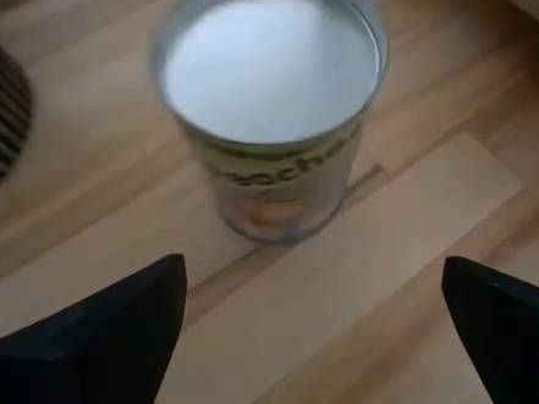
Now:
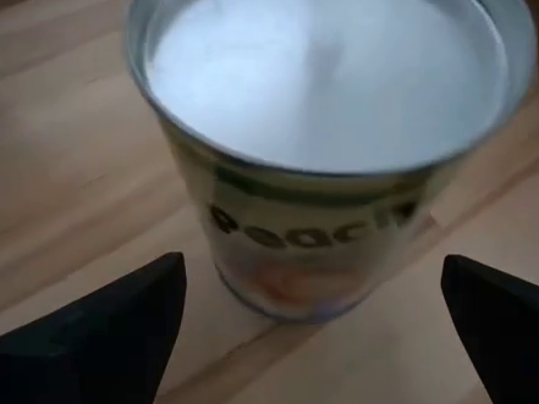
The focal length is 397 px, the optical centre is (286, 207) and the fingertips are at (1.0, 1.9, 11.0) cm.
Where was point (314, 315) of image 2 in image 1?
[285, 237]
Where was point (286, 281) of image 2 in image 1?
[259, 210]
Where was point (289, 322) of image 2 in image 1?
[267, 244]
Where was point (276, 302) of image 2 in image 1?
[257, 228]
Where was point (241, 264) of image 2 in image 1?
[228, 200]
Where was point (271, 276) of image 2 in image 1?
[249, 207]
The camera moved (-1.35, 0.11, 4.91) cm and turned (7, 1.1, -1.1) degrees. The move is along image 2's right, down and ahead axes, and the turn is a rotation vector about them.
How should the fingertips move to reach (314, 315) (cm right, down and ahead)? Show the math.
Match in image 1: (285, 237)
Lens distortion: small
Corrected for the turn = (285, 237) rotated by (-7, -1.1, 1.1) degrees = (276, 286)
Shift in x = 276 - 314 = -38 px
Pixels from centre = 276 - 286 = -10 px
Depth = (focal length · move right - pixels from centre · move ahead) / shift = (397 · (-1.35) - (-10) · 4.91) / (-38) = (-535.95 - (-49.1)) / (-38) = -486.85 / (-38) = 12.8 cm
Right of the camera = (x - centre x) · depth / focal length = (314 - 286) · 12.8 / 397 = 0.9 cm
Down from the camera = (y - centre y) · depth / focal length = (315 - 207) · 12.8 / 397 = 3.5 cm
Offset = (right, down, depth) - fingertips = (0.9, 3.5, 12.8) - (1.0, 1.9, 11.0) = (-0.1, 1.6, 1.8) cm
If I closed now, would that point be between the fingertips? no
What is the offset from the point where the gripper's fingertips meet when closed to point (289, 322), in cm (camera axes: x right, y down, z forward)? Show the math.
Match in image 1: (267, 244)
Lens distortion: small
Corrected for the turn = (267, 244) rotated by (-7, -1.1, 1.1) degrees = (258, 293)
Shift in x = 258 - 289 = -31 px
Pixels from centre = 258 - 286 = -28 px
Depth = (focal length · move right - pixels from centre · move ahead) / shift = (397 · (-1.35) - (-28) · 4.91) / (-31) = (-535.95 - (-137.48)) / (-31) = -398.47 / (-31) = 12.9 cm
Right of the camera = (x - centre x) · depth / focal length = (289 - 286) · 12.9 / 397 = 0.1 cm
Down from the camera = (y - centre y) · depth / focal length = (322 - 207) · 12.9 / 397 = 3.7 cm
Offset = (right, down, depth) - fingertips = (0.1, 3.7, 12.9) - (1.0, 1.9, 11.0) = (-0.9, 1.8, 1.9) cm
If I closed now, would that point be between the fingertips? no
